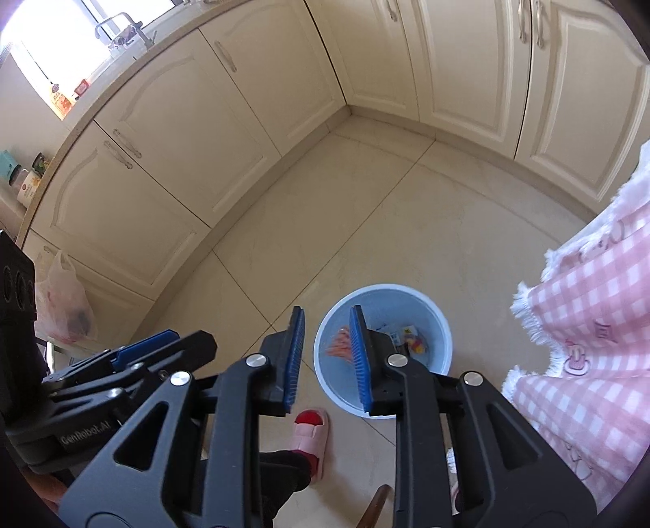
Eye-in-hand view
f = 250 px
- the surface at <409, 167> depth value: 88.3 centimeters
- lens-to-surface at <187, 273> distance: 99.0 centimeters
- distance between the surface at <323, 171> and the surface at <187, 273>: 74.4 centimeters
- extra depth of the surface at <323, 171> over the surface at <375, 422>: 47.9 centimeters
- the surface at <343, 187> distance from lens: 94.3 centimeters
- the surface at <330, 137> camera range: 111.8 centimeters
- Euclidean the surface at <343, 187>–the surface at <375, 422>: 80.8 centimeters
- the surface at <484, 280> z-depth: 61.5 centimeters
